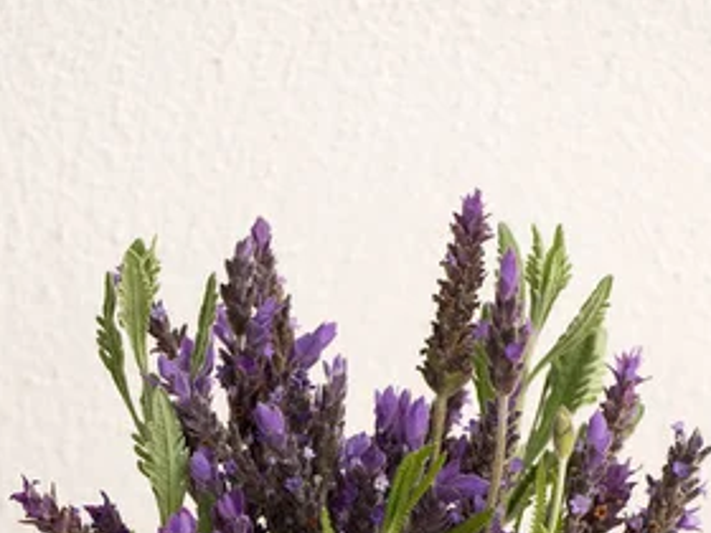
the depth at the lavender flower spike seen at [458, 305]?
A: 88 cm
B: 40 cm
A
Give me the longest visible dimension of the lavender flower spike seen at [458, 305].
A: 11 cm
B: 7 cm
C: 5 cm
B
